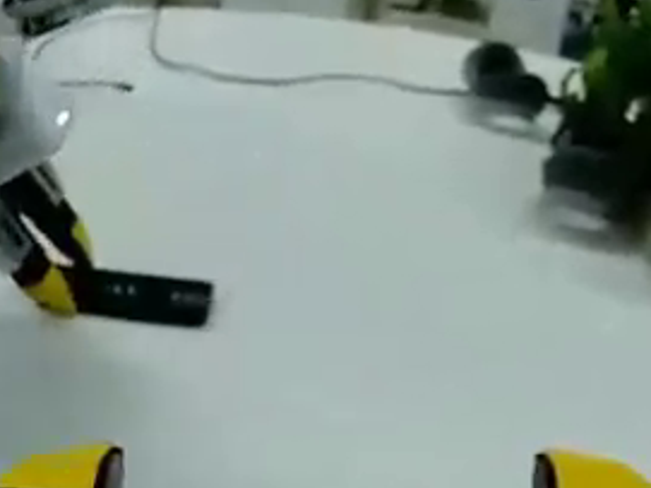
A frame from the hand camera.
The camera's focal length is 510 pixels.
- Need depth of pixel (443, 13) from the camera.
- 275.1 cm
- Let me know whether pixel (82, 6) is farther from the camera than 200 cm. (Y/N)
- Y
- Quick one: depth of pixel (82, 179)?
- 50.8 cm
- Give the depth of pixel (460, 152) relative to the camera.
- 59.6 cm
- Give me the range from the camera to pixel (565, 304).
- 39.6 cm
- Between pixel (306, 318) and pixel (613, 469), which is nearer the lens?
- Pixel (613, 469)
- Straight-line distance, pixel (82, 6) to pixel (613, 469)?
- 330.6 cm
